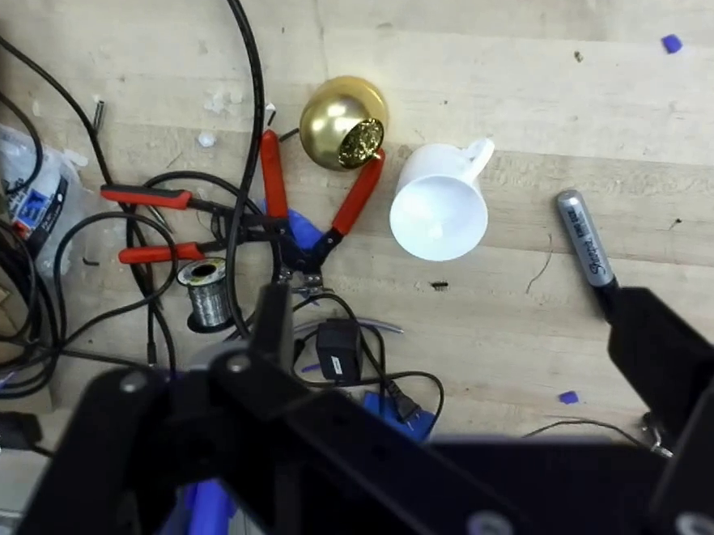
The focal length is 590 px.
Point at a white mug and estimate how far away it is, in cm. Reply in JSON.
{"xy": [438, 210], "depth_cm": 44.6}
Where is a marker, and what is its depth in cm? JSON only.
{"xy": [571, 205], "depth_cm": 49.3}
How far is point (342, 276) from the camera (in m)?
0.579
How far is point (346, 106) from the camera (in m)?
0.442
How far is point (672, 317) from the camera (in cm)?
13.6
